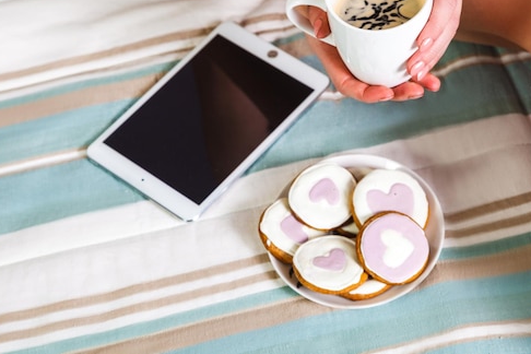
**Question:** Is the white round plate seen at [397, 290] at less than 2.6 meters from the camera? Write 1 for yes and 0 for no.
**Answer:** 1

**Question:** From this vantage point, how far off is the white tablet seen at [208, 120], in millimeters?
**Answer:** 1193 millimeters

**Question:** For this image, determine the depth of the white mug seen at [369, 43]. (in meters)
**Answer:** 0.939 meters

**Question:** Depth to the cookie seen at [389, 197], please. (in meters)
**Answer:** 1.089 meters

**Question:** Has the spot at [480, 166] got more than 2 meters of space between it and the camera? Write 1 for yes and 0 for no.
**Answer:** 0

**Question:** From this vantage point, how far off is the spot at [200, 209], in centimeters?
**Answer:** 114.2 centimeters

